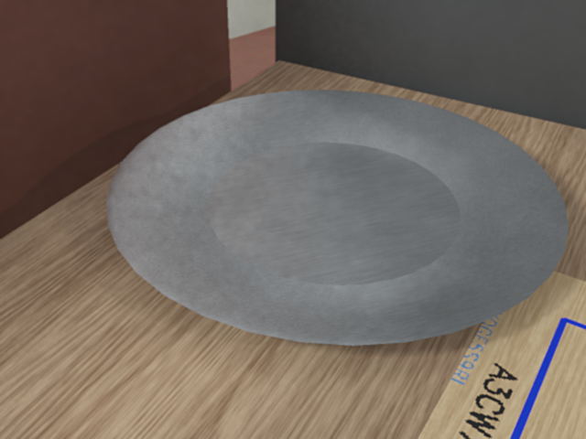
What's the camera depth reading for the spot at (558,246)? (Unit: mm)
326 mm
Could you estimate how far the plate at pixel (337,217) is from the camera? (Unit: mm)
369 mm
What's the camera's distance to the spot at (98,165)? (Unit: mm)
496 mm
What distance is the spot at (481,74) from the camera at? (Unit: mm)
503 mm
Would you say the spot at (141,161) or the spot at (108,64) is farther from the camera?
the spot at (108,64)
